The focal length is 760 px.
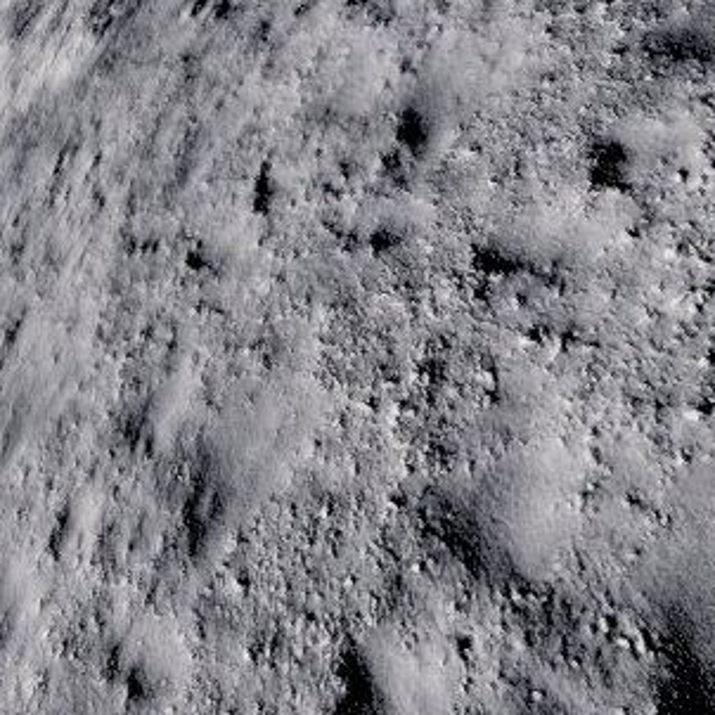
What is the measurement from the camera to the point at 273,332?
22.9ft

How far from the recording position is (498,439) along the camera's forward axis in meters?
4.79

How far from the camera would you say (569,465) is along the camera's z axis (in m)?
4.37

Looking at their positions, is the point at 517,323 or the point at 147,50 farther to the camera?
the point at 147,50

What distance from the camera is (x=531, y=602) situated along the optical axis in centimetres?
401

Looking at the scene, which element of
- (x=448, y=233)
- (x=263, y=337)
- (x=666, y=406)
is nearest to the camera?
(x=666, y=406)

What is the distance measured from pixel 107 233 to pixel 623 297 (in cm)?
798

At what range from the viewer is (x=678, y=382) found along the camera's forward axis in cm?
428

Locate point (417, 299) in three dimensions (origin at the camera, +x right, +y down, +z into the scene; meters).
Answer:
(0.49, -0.43, 6.05)

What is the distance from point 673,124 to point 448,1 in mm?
3996

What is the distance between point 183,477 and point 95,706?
76.4 inches

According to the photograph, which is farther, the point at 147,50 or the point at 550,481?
the point at 147,50

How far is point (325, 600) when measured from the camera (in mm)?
4848

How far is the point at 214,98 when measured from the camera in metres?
11.2

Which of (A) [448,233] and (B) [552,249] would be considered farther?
(A) [448,233]

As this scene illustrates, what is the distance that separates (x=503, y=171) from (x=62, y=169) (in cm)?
993

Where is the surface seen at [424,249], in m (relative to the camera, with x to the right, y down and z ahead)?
(0.57, -0.86, 6.36)

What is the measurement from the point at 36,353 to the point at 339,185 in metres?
4.85

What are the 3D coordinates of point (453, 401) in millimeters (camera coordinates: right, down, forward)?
(670, 324, 5200)

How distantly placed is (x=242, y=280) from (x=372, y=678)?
460 centimetres

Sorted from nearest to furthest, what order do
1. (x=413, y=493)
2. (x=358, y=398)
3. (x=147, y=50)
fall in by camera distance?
1. (x=413, y=493)
2. (x=358, y=398)
3. (x=147, y=50)

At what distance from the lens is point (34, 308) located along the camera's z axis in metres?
10.9

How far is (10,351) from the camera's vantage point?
10.6m
